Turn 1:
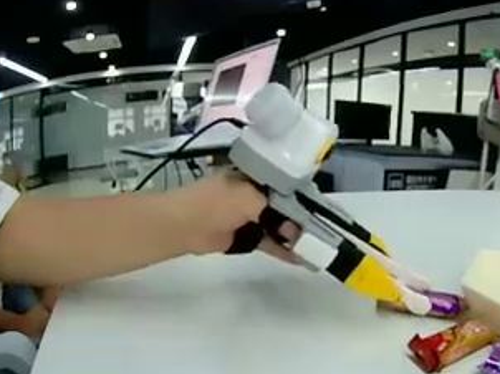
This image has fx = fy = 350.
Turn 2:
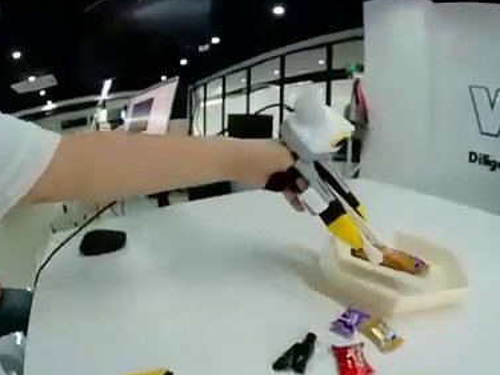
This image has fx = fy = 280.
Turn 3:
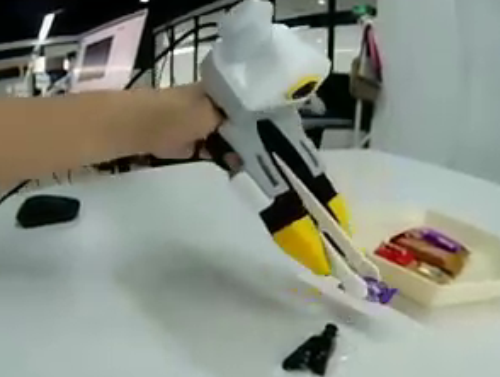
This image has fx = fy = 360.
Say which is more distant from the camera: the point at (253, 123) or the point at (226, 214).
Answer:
The point at (226, 214).
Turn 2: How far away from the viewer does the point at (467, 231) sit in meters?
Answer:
0.52 meters.
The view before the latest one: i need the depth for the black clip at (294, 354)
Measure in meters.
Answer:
0.20 meters.
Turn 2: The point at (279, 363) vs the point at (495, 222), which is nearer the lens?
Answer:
The point at (279, 363).
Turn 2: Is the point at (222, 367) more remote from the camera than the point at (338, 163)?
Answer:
No.
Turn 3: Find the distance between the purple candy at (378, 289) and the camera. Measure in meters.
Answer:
0.25 meters.
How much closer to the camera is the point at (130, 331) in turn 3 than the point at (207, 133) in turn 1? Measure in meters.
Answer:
0.64 meters.
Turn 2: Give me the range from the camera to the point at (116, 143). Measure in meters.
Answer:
0.32 meters.
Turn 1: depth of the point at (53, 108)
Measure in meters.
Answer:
5.10 meters.
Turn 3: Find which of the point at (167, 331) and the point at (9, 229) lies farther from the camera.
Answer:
The point at (9, 229).
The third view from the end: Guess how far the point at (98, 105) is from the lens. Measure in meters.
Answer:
5.22 meters.
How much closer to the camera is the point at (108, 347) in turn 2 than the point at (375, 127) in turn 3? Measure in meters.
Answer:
2.52 meters.
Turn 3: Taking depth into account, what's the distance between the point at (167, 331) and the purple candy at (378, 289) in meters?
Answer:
0.16 meters.
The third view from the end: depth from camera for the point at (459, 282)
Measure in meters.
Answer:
0.32 meters.
